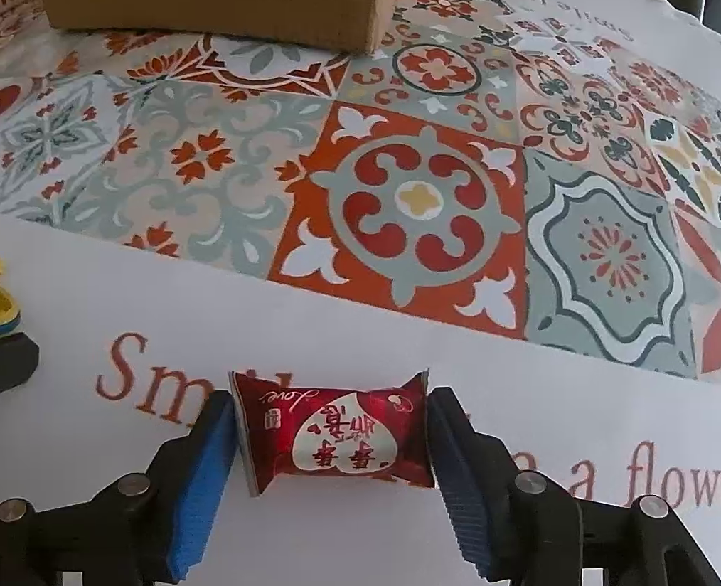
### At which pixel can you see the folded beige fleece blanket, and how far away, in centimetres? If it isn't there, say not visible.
not visible

### From where the camera stands, is the red candy or the surface at [670, 52] closer? If it isn't there, say not visible.
red candy

